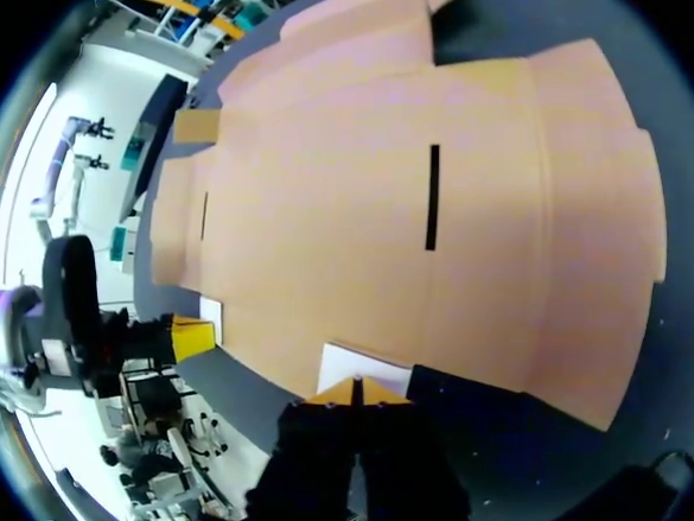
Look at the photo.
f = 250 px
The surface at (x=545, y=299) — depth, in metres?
Around 0.067 metres.

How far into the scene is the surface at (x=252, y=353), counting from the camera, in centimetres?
Around 14.4 centimetres.

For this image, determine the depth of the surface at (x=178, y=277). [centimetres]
Around 21.4 centimetres.

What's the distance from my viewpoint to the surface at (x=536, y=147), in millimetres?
Around 72 millimetres.

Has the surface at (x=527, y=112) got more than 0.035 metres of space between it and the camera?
Yep.

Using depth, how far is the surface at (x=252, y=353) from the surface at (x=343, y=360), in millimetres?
Around 72 millimetres.

